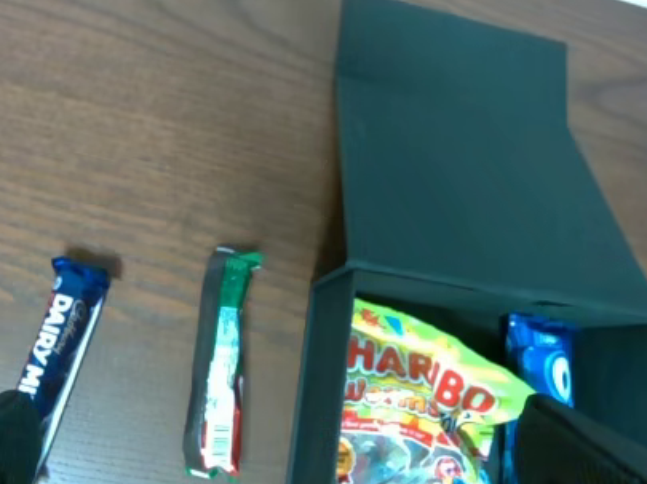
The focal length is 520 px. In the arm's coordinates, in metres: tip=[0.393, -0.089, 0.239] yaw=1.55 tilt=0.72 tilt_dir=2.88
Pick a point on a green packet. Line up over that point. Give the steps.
Green packet: at (216, 379)
Spot straight below the gripper: (194, 379)
Error right in the image ≈ 0.012 m
Error up in the image ≈ 0.000 m
Image right, in the arm's axes = (cos(yaw), sin(yaw)) = (cos(1.55), sin(1.55)) = (0.021, 1.000)
Image up, in the arm's axes = (-sin(yaw), cos(yaw)) = (-1.000, 0.021)
Move = error right · image right + error up · image up = 0.012 · (0.021, 1.000) + 0.000 · (-1.000, 0.021) = (0.000, 0.012) m
Goal = tip + move = (0.393, -0.089) + (0.000, 0.012) = (0.393, -0.077) m
Length of the move = √(0.000² + 0.012²) = 0.012 m
Lined up before moving (within 0.02 m)? 0.012 < 0.02, so yes
